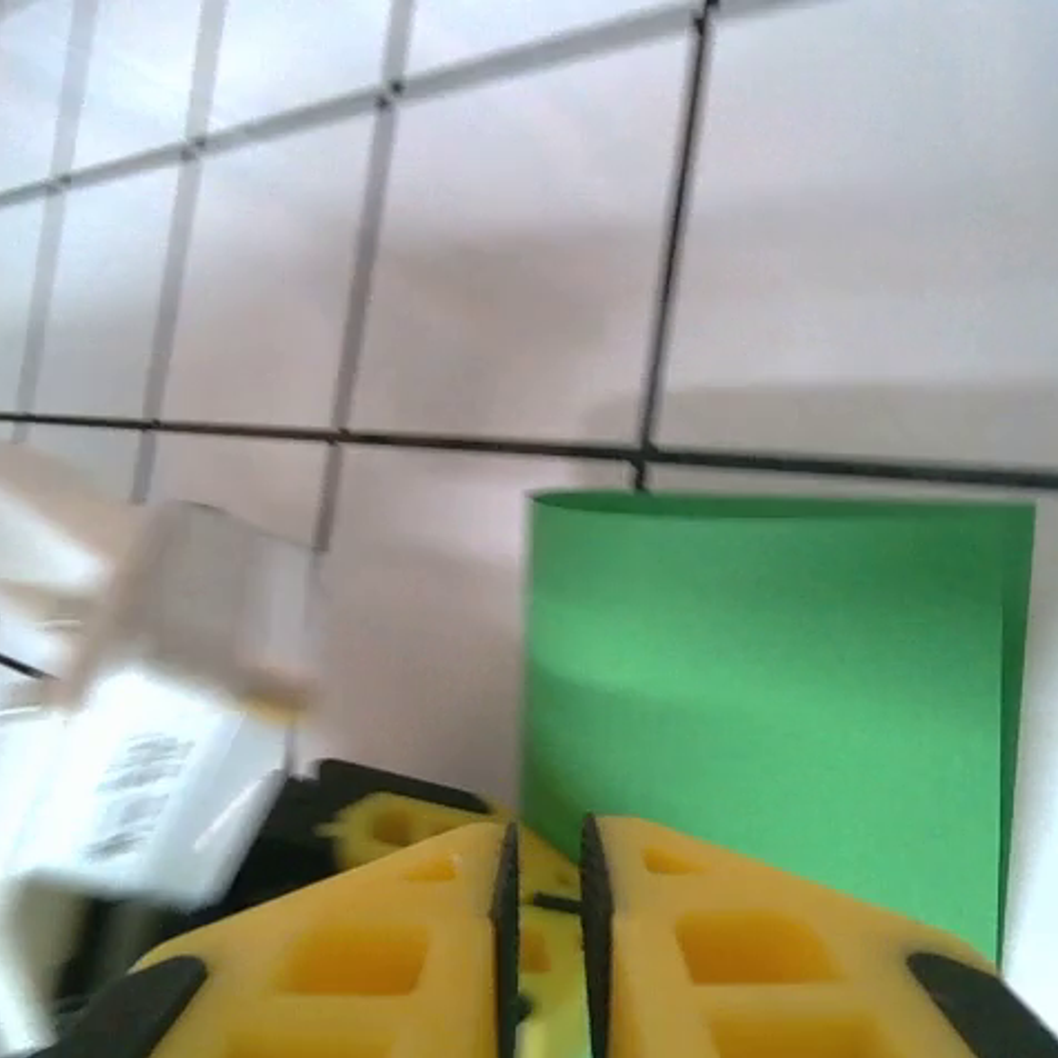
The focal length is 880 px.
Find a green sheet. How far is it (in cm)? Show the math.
Pixel: (783, 679)
Opposite edges: (525, 702), (1016, 730)
Span in the image = √((1016 − 525)² + (730 − 702)²) = 492 px
Actual span ≈ 9.1 cm
Depth = focal length × actual span / span in the image = 880 × 9.1 / 492 = 16.3 cm
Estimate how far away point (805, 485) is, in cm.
17.1
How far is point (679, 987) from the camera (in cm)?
6.0
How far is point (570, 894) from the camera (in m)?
0.173
